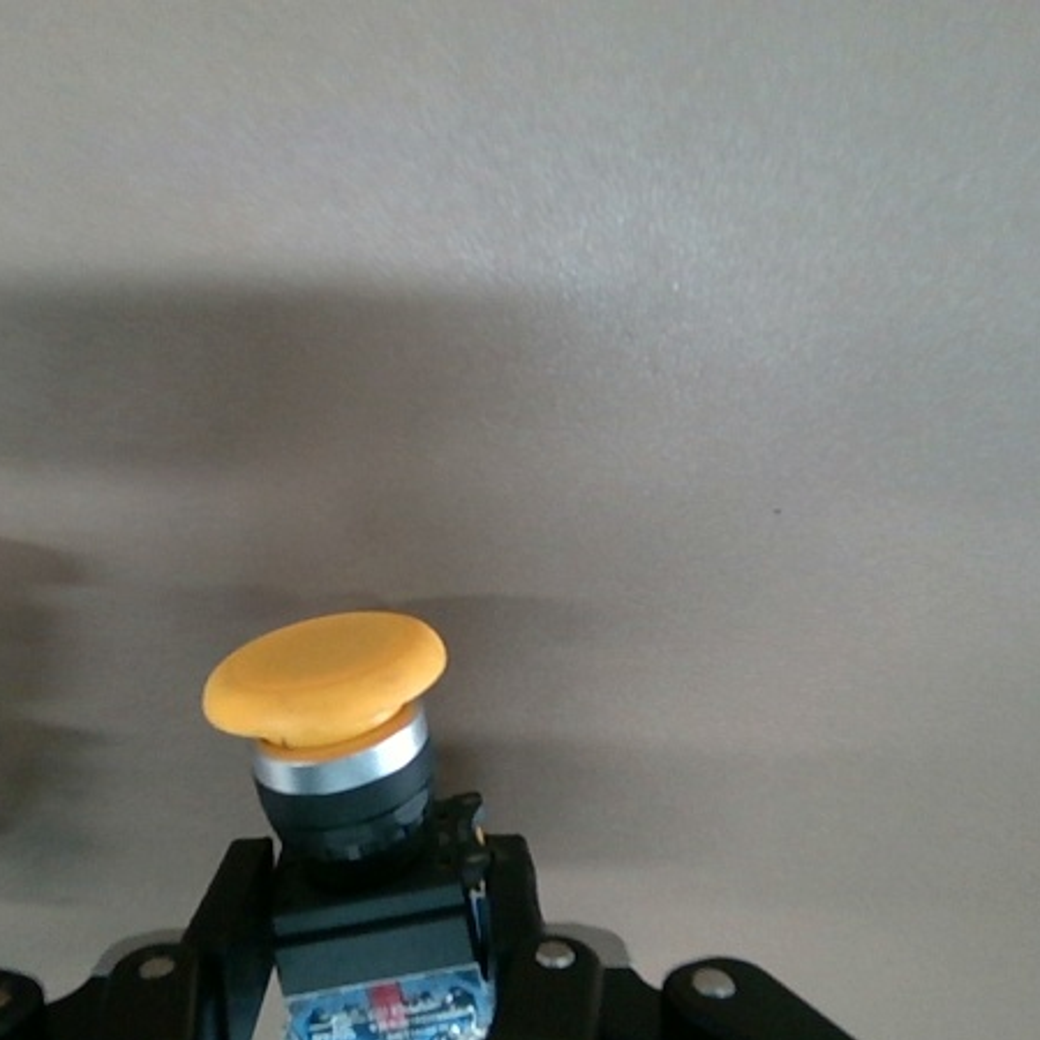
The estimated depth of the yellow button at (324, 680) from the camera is 6 in.
